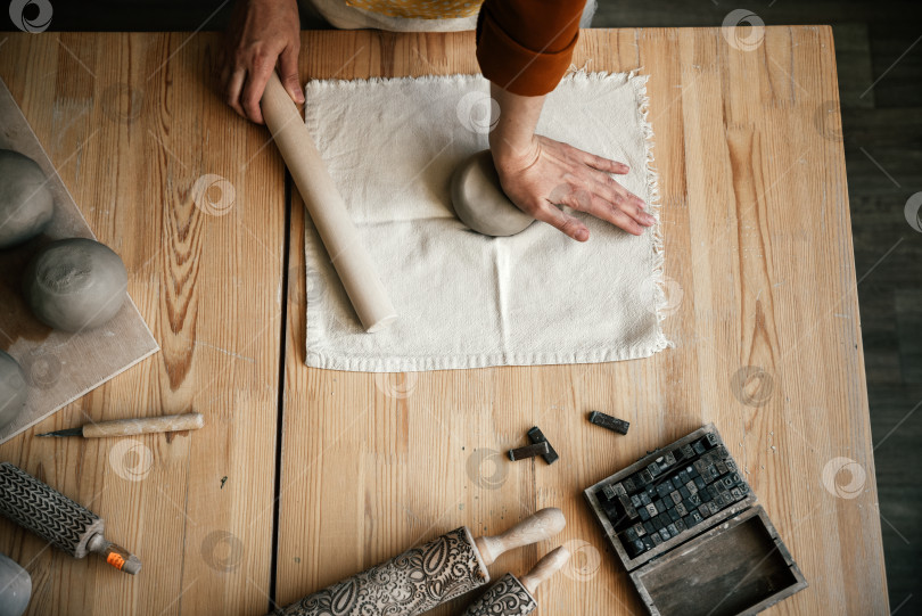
Prompt: What's the minimum gripper opening that fits around the plain wooden roller at (327, 207)?
A) 11 mm B) 39 mm C) 21 mm D) 6 mm
Response: B) 39 mm

Prompt: Tell me the actual length of the plain wooden roller at (327, 207).
A) 612 mm B) 86 mm C) 319 mm D) 166 mm
Response: C) 319 mm

Prompt: I'm curious how wide the embossed patterned rolling pin at (425, 574) is.
A) 102 mm B) 283 mm C) 61 mm D) 170 mm
Response: C) 61 mm

Prompt: need width of the wooden letterpress tray
A) 346 mm B) 85 mm C) 42 mm D) 172 mm
Response: D) 172 mm

Prompt: Measure the width of the gray clay ball at (75, 285) from the image.
A) 52 mm B) 504 mm C) 112 mm D) 237 mm
Response: C) 112 mm

Prompt: In three-dimensional space, how far apart are the white canvas cloth at (462, 263) and the embossed patterned rolling pin at (425, 574)?
A) 875 mm B) 559 mm C) 357 mm
Response: C) 357 mm

